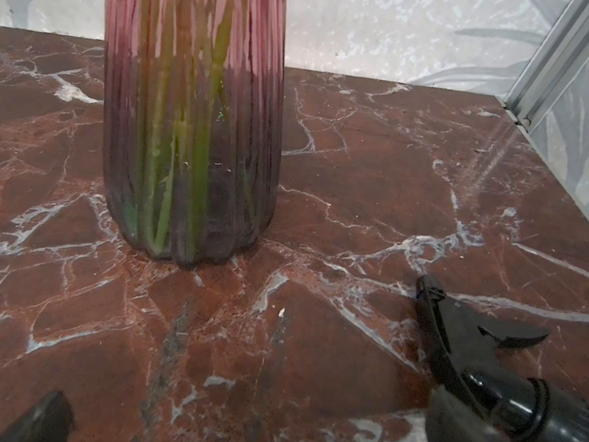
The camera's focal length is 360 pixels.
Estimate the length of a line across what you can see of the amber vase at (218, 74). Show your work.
Actual size ~ 8.1 cm
Edge pixels: (103, 73), (283, 75)
Size in pixels = sqrt((283 - 103)**2 + (75 - 73)**2) = 180 px
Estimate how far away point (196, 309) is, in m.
0.197
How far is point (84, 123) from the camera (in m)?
0.293
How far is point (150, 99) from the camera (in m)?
0.155
